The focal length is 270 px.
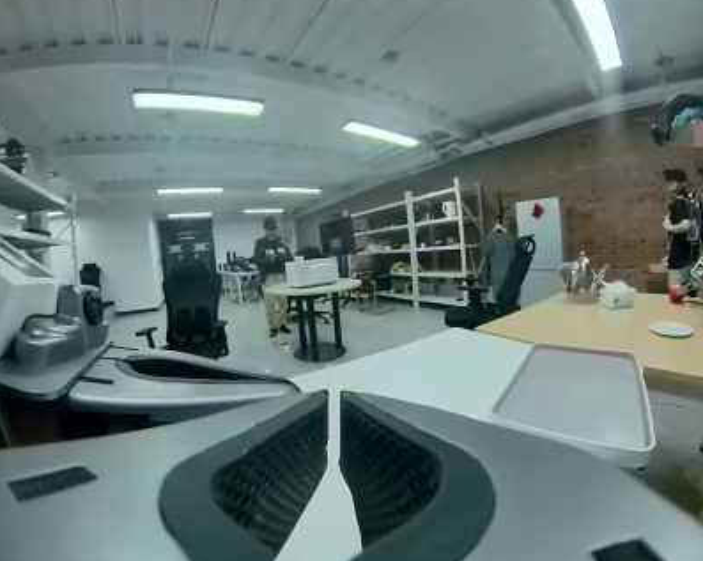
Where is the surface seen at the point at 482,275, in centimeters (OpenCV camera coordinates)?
(193.1, -6.4, 375.5)

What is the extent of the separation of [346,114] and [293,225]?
3930 mm

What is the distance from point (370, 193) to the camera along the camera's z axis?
19.339 feet

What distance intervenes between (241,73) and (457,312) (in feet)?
9.083

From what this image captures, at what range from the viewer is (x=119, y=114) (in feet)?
6.792

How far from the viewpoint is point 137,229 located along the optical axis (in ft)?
16.998

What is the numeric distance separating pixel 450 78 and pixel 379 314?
338.3 cm

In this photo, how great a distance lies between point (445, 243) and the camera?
410.1cm

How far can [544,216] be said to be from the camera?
2.659 metres

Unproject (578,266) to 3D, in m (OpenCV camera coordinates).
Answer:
(1.076, -0.053, 1.066)

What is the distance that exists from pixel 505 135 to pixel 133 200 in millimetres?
7438

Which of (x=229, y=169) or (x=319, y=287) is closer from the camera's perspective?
(x=319, y=287)

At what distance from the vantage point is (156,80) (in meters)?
1.754

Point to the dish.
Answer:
(672,330)

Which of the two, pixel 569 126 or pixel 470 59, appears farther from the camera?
pixel 569 126

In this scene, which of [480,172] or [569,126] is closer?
[569,126]

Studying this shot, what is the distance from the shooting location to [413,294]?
14.637ft

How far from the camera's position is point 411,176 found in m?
4.867
